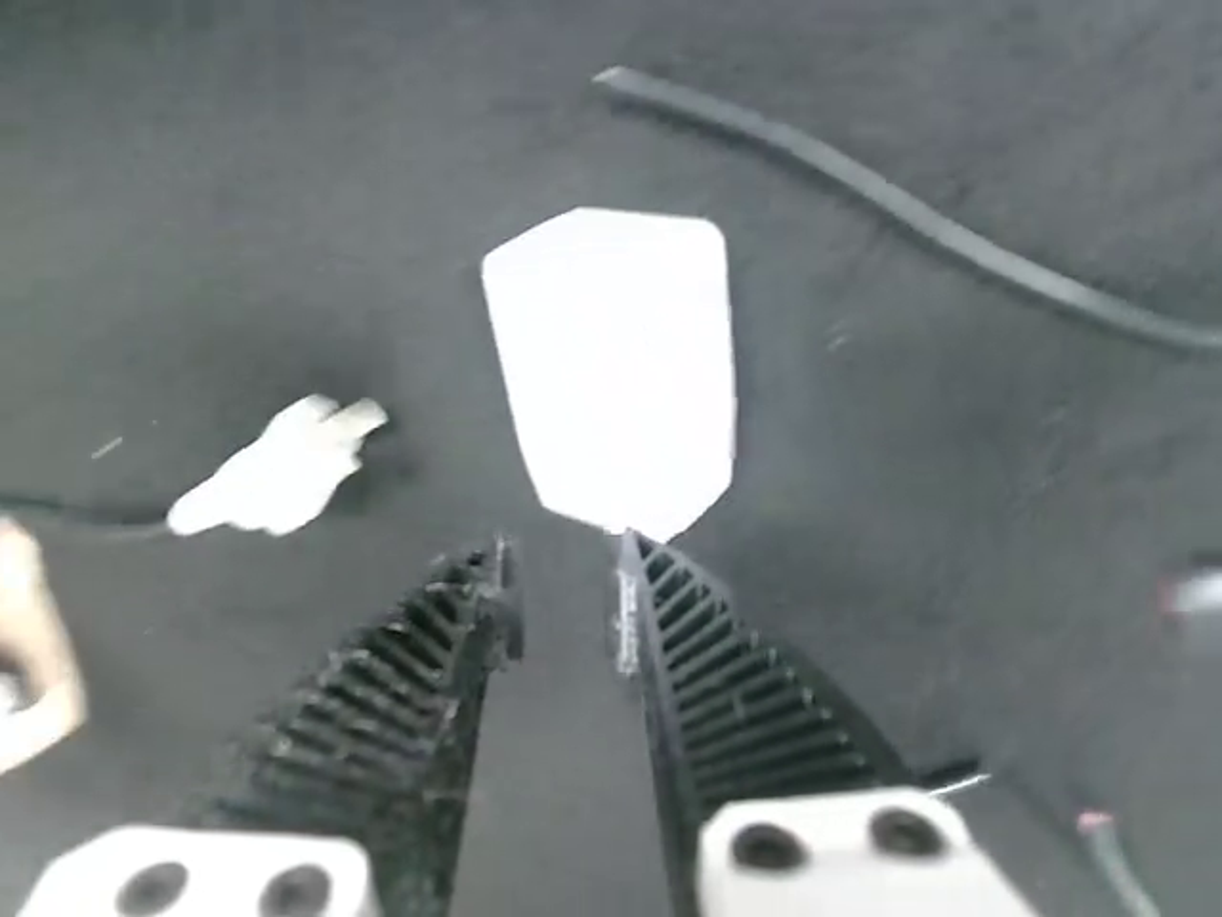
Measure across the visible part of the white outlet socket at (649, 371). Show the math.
Physical span: about 4.2 cm
Edges: (506, 382), (732, 366)
Span in the image = sqrt((732 - 506)^2 + (382 - 366)^2) = 227 px
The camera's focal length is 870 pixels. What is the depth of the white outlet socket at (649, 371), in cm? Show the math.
Depth = focal length * physical span / span in the image = 870 * 4.2 / 227 = 16.1 cm
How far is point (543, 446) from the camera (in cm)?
16.8
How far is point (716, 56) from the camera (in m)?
0.129
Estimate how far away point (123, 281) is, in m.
0.165
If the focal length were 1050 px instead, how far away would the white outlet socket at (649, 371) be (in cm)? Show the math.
Depth = focal length * physical span / span in the image = 1050 * 4.2 / 227 = 19.4 cm
